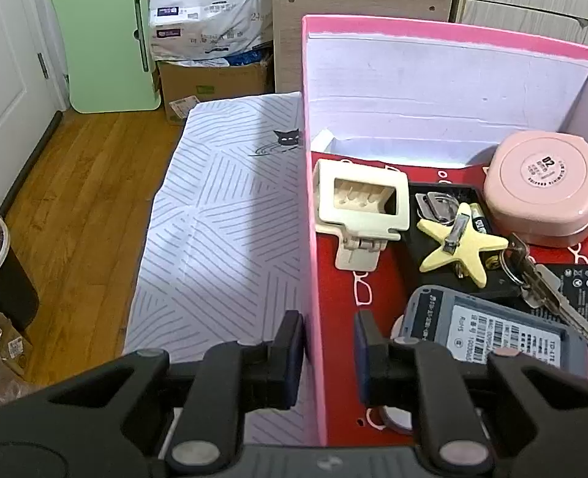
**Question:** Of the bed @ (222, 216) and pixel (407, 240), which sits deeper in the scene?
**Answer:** bed @ (222, 216)

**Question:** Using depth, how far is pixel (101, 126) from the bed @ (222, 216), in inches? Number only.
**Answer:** 58.2

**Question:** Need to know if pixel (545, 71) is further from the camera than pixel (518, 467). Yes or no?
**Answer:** Yes

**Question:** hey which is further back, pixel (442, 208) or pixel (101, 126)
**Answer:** pixel (101, 126)

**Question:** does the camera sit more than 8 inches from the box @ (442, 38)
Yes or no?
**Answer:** Yes

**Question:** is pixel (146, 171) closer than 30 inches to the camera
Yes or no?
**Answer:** No

